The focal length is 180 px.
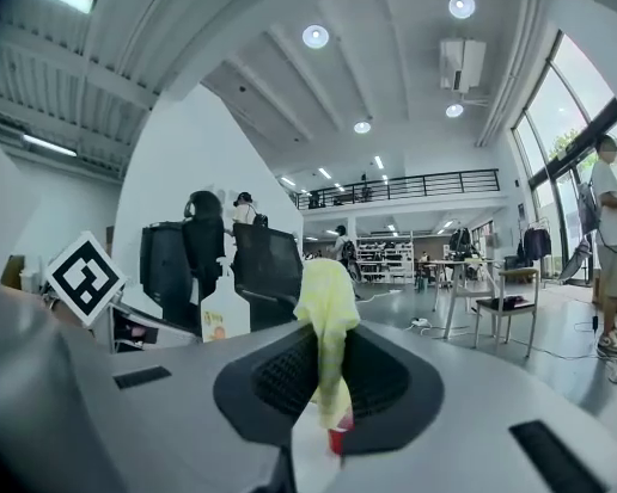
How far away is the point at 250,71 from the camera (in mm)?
3433

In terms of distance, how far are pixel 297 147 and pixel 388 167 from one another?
11.517 feet

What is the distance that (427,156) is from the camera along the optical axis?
4.618 m

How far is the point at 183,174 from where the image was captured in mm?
1926

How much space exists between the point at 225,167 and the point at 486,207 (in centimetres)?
672.5

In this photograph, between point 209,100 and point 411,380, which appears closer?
point 411,380

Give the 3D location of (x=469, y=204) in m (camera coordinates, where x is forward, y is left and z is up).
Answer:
(4.030, -4.769, 1.186)

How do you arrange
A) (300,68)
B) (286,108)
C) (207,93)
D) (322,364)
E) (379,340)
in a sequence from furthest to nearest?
(286,108), (300,68), (207,93), (322,364), (379,340)

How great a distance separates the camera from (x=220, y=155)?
2558 millimetres

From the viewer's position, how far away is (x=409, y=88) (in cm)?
330.0

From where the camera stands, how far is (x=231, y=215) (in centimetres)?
288.5

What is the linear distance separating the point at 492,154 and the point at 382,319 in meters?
6.322

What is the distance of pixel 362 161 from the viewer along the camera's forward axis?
564.2 centimetres

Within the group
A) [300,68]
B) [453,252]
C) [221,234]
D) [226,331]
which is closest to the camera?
[226,331]

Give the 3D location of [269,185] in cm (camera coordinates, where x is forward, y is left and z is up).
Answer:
(383.1, 87.4, 132.0)

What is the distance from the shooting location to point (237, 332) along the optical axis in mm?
349

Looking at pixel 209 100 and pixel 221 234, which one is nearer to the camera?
pixel 221 234

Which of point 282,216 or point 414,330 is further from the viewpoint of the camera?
point 282,216

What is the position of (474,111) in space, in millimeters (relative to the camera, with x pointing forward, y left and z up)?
(3113, -4790, 3982)

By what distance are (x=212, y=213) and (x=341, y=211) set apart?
5.510 m

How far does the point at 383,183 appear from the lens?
5.559 m

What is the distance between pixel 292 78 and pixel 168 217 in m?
4.711

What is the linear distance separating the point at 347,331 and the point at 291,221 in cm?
456.5
